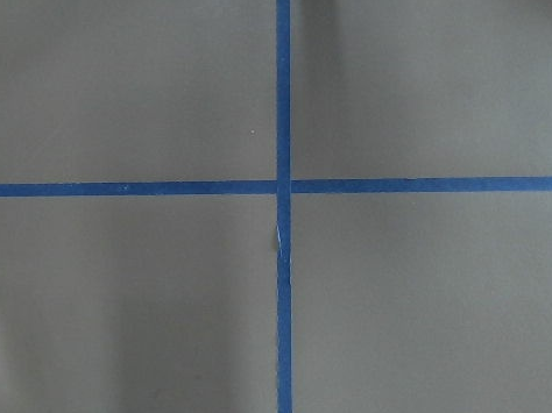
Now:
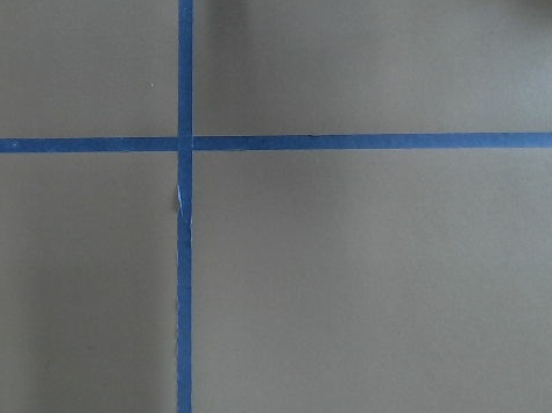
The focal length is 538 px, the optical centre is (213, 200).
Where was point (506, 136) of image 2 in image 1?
out of view
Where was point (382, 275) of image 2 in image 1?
[478, 314]
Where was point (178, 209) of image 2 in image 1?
[278, 249]
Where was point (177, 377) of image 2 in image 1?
[278, 408]
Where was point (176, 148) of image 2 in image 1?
[275, 191]
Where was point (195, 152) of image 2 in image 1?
[293, 195]
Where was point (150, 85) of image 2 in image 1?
[251, 132]
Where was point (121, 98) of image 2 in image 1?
[223, 144]
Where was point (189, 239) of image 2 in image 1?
[288, 277]
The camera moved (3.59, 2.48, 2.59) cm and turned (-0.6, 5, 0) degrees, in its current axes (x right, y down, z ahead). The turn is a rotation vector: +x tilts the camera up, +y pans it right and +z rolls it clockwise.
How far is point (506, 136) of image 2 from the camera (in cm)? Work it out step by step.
In image 1: out of view, so can't triangulate
Depth ≈ 36.0 cm
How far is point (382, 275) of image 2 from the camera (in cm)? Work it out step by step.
In image 1: (478, 314)
Lens distortion: small
Without the rotation = (478, 314) rotated by (0.6, -5, 0) degrees = (421, 304)
Parallax in x = 421 - 382 = 39 px
Pixels from centre = 421 - 213 = 208 px
Depth = (focal length · move right - pixels from centre · move ahead) / parallax = (538 · 3.59 - 208 · 2.59) / 39 = (1931.42 - 538.72) / 39 = 1392.7 / 39 = 35.7 cm
